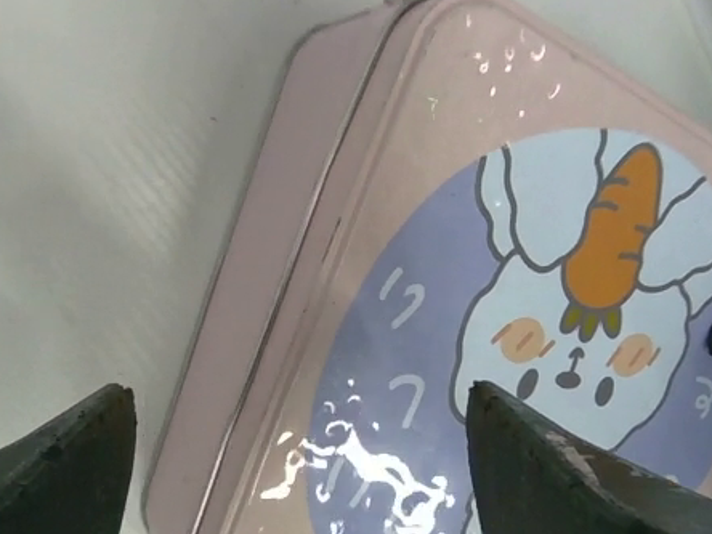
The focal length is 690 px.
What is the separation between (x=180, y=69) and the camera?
0.648 ft

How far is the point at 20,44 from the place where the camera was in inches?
6.97

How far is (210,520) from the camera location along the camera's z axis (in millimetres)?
163

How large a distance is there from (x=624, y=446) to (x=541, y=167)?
0.314 feet

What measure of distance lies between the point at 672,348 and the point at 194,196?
15.3cm

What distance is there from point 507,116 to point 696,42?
16.2 cm

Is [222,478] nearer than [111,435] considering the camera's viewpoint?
No

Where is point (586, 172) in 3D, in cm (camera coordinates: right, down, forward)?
(6.0, -2.5, 18.9)

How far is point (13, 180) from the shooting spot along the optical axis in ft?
0.594

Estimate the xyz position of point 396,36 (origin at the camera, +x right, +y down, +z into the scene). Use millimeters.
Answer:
(9, -52, 161)

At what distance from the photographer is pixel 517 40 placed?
17.2cm

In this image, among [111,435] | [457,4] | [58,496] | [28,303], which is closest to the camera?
[58,496]

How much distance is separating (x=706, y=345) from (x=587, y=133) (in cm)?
8.6

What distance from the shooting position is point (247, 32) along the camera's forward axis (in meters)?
0.205

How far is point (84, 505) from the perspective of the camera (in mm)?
107

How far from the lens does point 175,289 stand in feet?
0.678

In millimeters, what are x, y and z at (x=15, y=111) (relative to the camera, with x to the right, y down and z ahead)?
(-90, -41, 179)

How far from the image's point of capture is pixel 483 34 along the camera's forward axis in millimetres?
168

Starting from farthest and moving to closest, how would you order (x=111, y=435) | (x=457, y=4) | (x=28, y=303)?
1. (x=28, y=303)
2. (x=457, y=4)
3. (x=111, y=435)

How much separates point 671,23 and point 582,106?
13.0cm

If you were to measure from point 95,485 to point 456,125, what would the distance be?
114 mm

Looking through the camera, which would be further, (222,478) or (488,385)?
(222,478)
